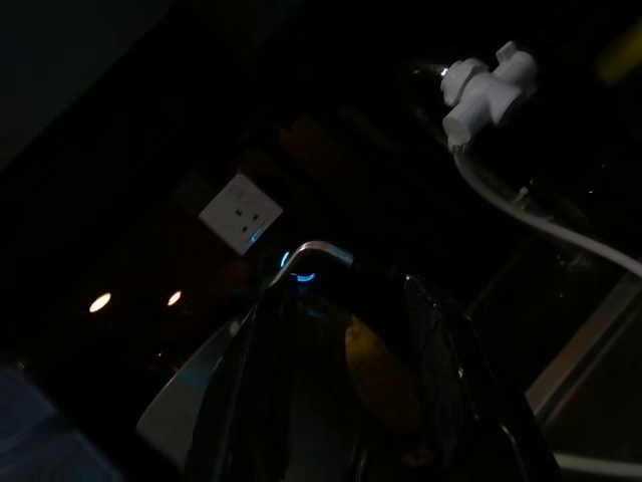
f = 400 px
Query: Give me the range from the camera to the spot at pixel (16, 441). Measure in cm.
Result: 34.5 cm.
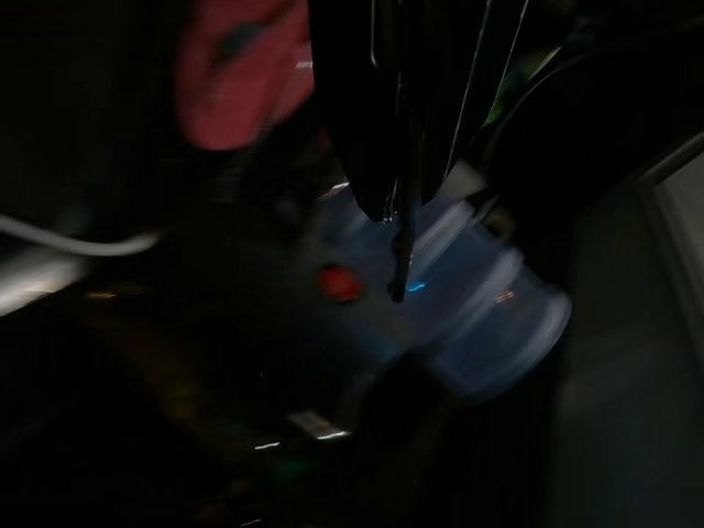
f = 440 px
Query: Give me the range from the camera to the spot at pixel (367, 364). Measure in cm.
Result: 39.6 cm.
